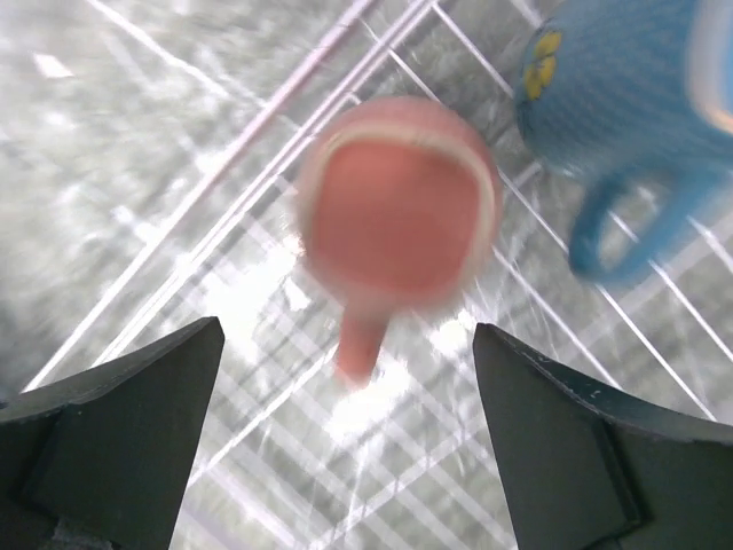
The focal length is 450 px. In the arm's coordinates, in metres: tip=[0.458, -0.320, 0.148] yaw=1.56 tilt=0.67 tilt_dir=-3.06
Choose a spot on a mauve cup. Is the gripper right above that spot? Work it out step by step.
Mauve cup: pixel (401, 188)
Spot straight below the gripper: (350, 321)
Gap right in the picture ~ 0.016 m
Gap up in the picture ~ 0.047 m
Picture right, in the arm's axes = (cos(yaw), sin(yaw)) = (cos(1.56), sin(1.56)) = (0.011, 1.000)
Picture up, in the arm's axes = (-sin(yaw), cos(yaw)) = (-1.000, 0.011)
Move = gap right * picture right + gap up * picture up = 0.016 * (0.011, 1.000) + 0.047 * (-1.000, 0.011) = (-0.047, 0.017) m
Target = tip + move = (0.458, -0.320) + (-0.047, 0.017) = (0.411, -0.303) m
Distance to move = sqrt((-0.047)**2 + 0.017**2) = 0.050 m
Lined up (within 0.02 m)? 0.050 >= 0.02, so no
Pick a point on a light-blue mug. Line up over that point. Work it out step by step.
Light-blue mug: pixel (624, 88)
Spot straight below the gripper: (350, 321)
Gap right in the picture ~ 0.075 m
Gap up in the picture ~ 0.074 m
Picture right, in the arm's axes = (cos(yaw), sin(yaw)) = (cos(1.56), sin(1.56)) = (0.011, 1.000)
Picture up, in the arm's axes = (-sin(yaw), cos(yaw)) = (-1.000, 0.011)
Move = gap right * picture right + gap up * picture up = 0.075 * (0.011, 1.000) + 0.074 * (-1.000, 0.011) = (-0.073, 0.076) m
Target = tip + move = (0.458, -0.320) + (-0.073, 0.076) = (0.385, -0.244) m
Distance to move = sqrt((-0.073)**2 + 0.076**2) = 0.105 m
Lined up before the move (within 0.02 m)? 0.105 >= 0.02, so no
